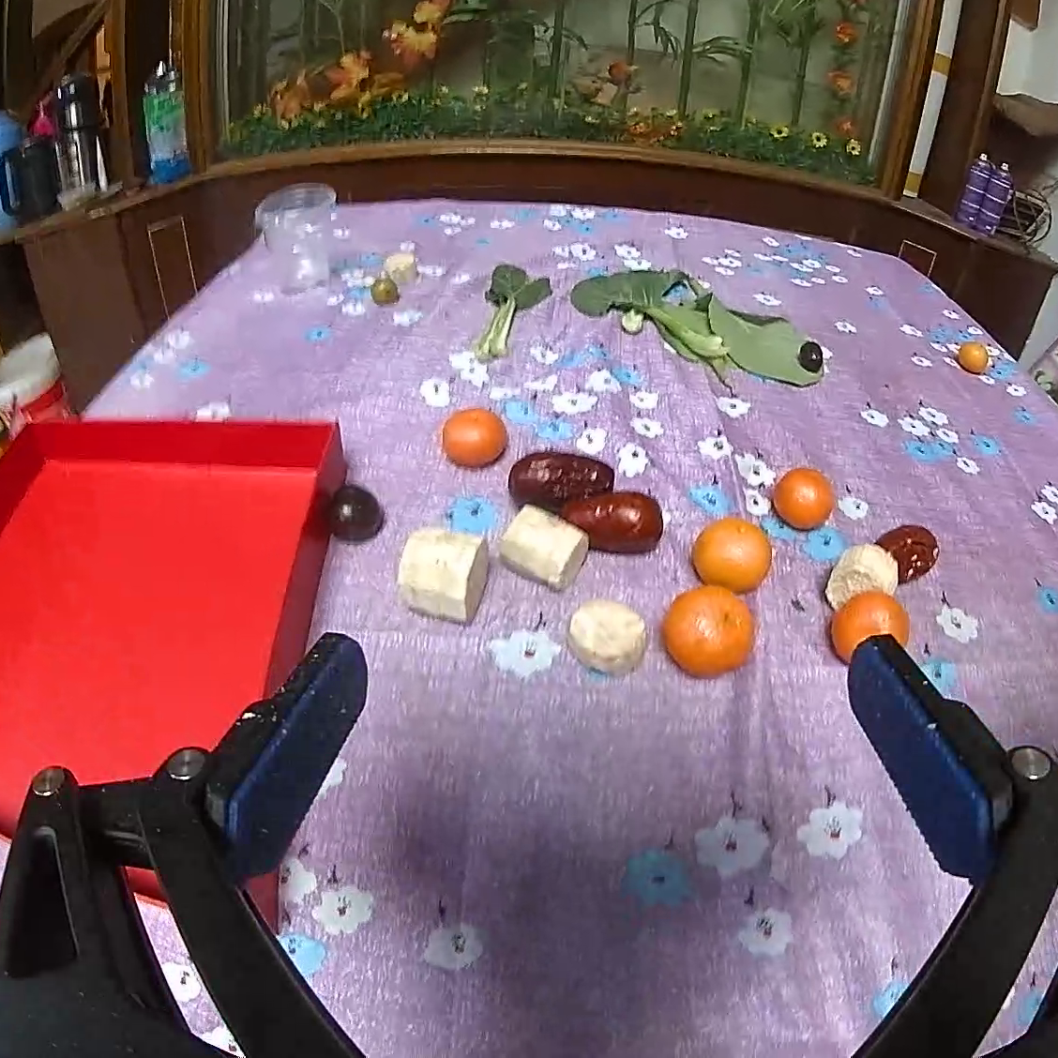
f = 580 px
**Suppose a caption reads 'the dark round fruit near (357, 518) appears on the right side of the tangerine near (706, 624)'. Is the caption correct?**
no

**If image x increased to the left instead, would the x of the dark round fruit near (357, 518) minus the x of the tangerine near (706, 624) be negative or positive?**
positive

